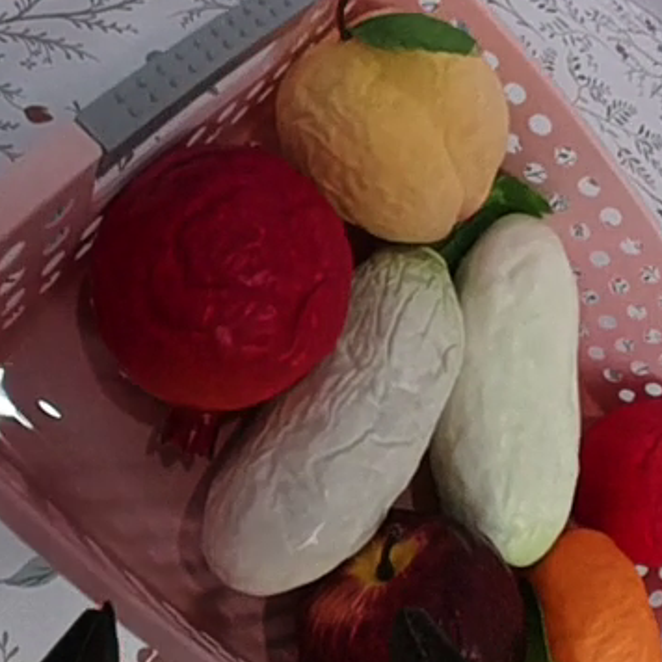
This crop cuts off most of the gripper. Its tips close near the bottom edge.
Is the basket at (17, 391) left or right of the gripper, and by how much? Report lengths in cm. 7.1 centimetres to the left
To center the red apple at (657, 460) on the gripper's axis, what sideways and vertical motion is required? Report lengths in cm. 16.0 centimetres to the right / 5.6 centimetres down
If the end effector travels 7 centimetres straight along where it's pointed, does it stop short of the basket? yes
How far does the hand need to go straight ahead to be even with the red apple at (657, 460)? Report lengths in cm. 10.6 centimetres
